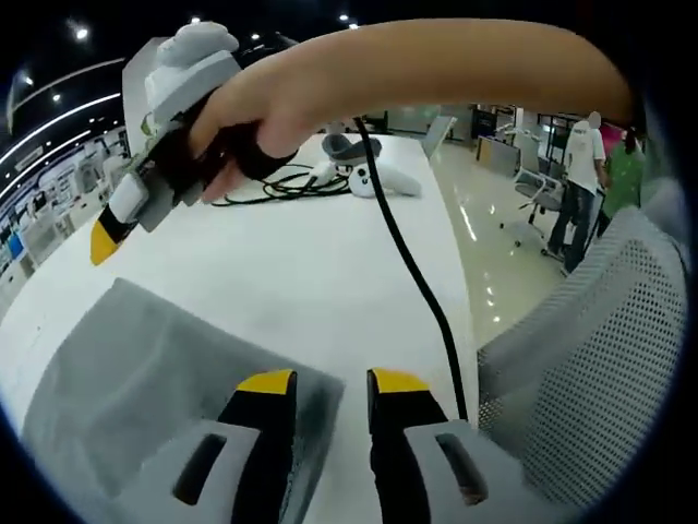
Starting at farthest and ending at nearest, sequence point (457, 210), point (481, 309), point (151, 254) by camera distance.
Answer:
1. point (457, 210)
2. point (481, 309)
3. point (151, 254)

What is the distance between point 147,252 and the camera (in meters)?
0.274

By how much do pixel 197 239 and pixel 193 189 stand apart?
0.198 metres

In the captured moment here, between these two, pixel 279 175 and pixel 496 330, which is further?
pixel 496 330

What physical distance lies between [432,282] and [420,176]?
412mm

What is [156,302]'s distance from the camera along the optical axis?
7.61 inches

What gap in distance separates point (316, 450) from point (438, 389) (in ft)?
0.301

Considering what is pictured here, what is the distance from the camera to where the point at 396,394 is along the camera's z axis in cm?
8.4

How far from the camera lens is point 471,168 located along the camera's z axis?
396.4cm

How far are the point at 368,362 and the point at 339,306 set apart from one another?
0.061m

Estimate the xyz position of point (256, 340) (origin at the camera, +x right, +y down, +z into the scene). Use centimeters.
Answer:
(-6.9, 5.9, 17.0)

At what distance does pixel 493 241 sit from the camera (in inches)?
77.03

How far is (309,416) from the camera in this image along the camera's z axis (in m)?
0.124

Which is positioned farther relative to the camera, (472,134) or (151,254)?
(472,134)

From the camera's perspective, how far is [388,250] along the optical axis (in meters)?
0.271

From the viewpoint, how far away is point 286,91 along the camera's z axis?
92 mm

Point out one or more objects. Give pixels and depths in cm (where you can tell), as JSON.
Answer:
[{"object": "cable coil", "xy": [288, 189]}, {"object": "white table", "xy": [327, 263], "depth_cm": 25.2}, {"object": "mesh chair", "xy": [590, 360]}, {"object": "black cable", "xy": [413, 272]}, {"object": "grey towel", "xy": [142, 383]}]

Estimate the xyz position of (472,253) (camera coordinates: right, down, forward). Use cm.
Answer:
(113.9, -10.4, 180.4)
